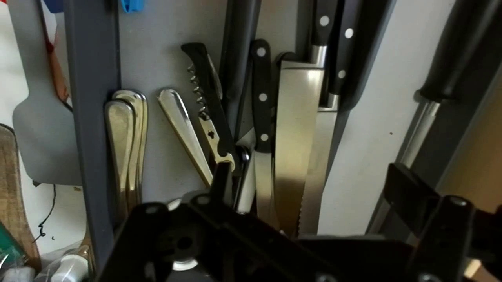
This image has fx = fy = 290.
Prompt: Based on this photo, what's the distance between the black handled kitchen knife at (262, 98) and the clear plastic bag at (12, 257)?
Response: Around 32.6 centimetres.

